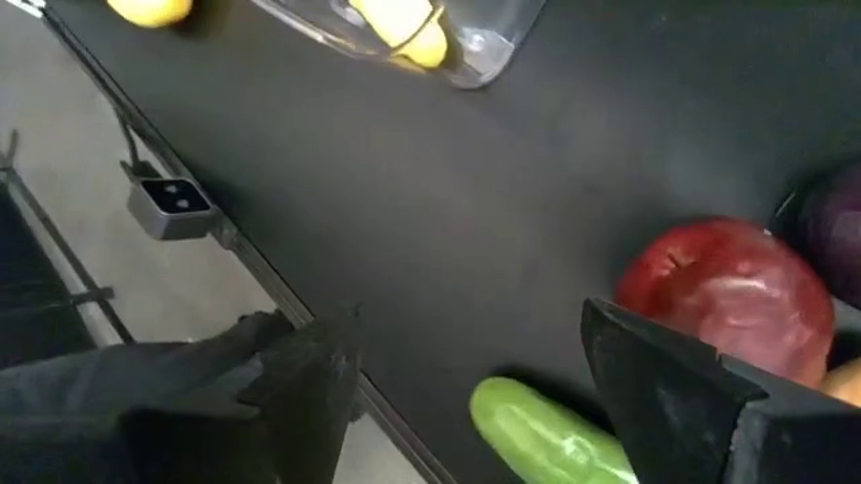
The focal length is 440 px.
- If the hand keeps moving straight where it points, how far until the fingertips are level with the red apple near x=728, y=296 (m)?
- Close to 0.058m.
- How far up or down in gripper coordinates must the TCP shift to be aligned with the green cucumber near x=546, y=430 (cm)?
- Shift 12.3cm down.
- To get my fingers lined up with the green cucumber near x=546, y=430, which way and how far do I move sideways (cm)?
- It comes to 4.7cm right.
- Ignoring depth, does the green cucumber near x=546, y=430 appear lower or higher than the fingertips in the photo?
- The green cucumber near x=546, y=430 is lower in the photo.
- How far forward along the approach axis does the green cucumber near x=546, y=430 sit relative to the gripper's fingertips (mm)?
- The green cucumber near x=546, y=430: 92mm.
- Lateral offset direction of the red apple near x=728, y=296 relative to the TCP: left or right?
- My answer: right.
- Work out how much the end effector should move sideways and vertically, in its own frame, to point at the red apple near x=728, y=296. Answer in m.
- It's 0.103m right and 0.024m down.
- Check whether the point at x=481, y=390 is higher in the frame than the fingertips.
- No.
